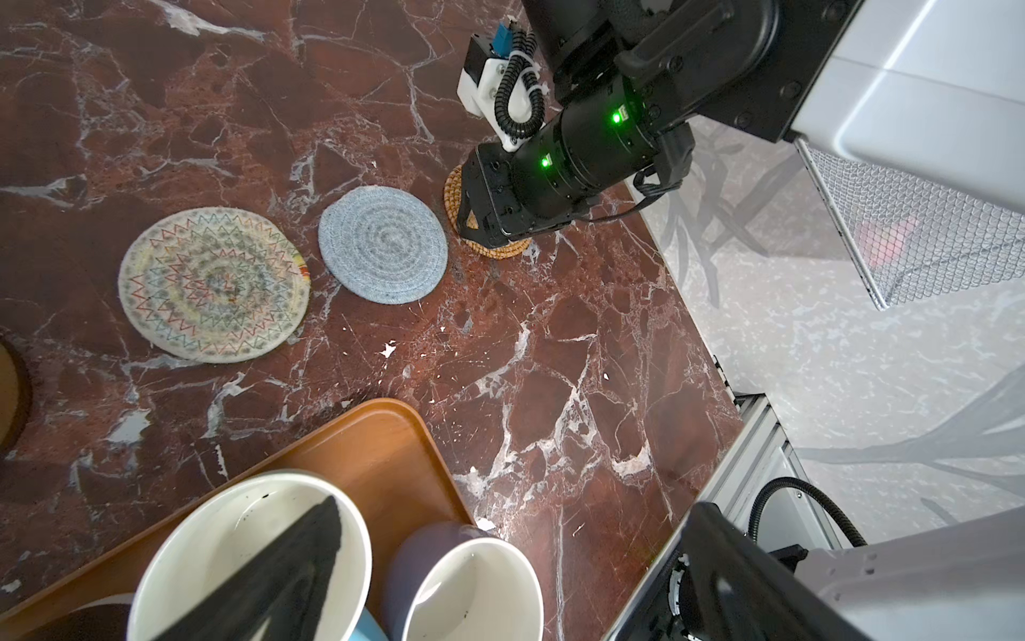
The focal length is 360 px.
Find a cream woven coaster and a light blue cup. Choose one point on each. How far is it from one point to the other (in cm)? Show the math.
Cream woven coaster: pixel (214, 284), depth ≈ 25.0 cm
Light blue cup: pixel (222, 554), depth ≈ 21.0 cm
Offset in the image plane ≈ 15.5 cm
Depth offset = 25.0 - 21.0 = 4.0 cm
Total distance = √(offset in the image plane² + depth offset²) = √(15.5² + 4.0²) = 16.0 cm
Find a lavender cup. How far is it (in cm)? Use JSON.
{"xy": [471, 588], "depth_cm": 27.9}
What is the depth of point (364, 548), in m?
0.171
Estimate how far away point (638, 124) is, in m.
0.192
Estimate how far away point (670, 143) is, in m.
0.202
